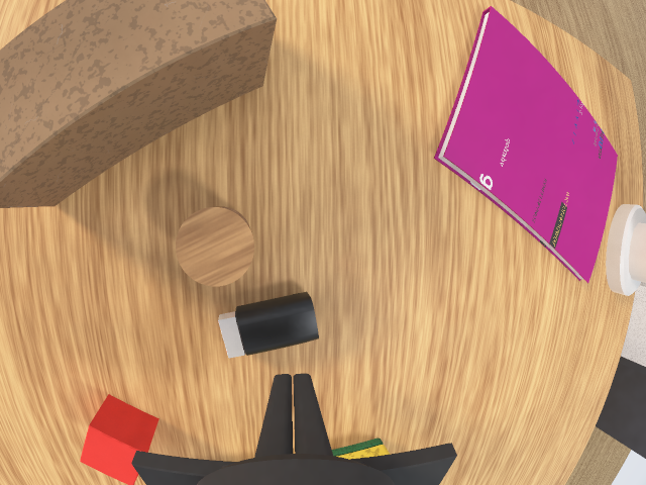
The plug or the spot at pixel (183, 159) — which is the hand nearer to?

plug

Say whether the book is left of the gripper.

no

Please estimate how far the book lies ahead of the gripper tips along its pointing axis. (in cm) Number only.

7.1

